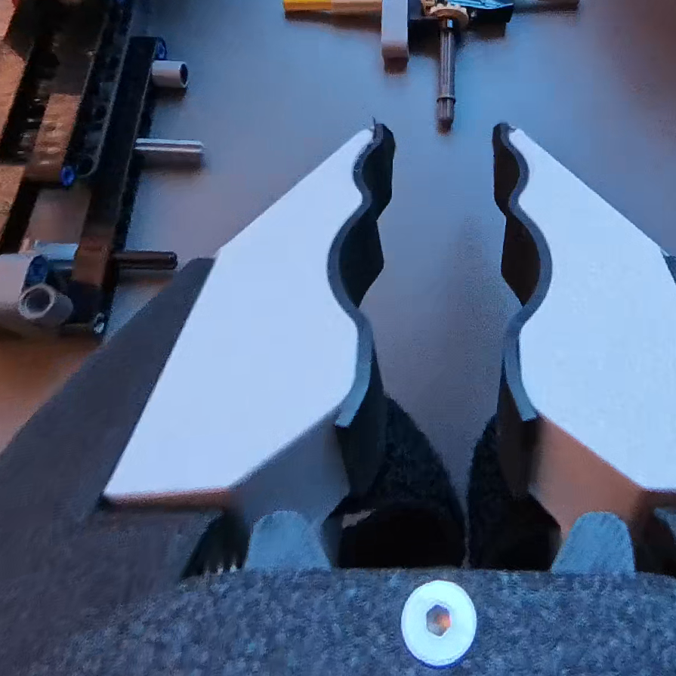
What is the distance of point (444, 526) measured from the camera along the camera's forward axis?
5.92 inches

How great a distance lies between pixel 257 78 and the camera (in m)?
0.177

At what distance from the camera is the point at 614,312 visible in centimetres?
8.1

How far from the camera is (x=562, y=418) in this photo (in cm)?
7.1

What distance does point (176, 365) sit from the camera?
0.085m

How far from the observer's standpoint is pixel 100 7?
0.162m

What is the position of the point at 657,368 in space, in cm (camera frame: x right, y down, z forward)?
(4.1, 0.4, 7.4)

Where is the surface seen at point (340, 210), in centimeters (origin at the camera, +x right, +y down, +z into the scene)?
(0.1, -2.3, 10.5)

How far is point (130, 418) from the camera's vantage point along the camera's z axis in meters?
0.080

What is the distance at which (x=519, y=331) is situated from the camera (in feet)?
0.267

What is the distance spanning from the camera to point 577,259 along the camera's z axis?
3.53 inches
